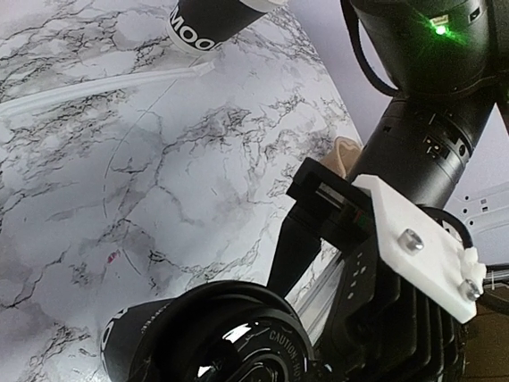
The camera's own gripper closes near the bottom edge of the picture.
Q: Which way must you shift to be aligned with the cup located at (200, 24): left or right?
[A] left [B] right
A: [A] left
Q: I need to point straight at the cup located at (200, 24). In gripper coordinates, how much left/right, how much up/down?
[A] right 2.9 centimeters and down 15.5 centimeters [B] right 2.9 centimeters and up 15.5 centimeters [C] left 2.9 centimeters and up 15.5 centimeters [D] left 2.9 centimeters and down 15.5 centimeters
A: [C] left 2.9 centimeters and up 15.5 centimeters
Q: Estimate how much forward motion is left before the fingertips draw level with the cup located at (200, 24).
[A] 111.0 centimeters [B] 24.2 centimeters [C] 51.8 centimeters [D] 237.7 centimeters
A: [B] 24.2 centimeters
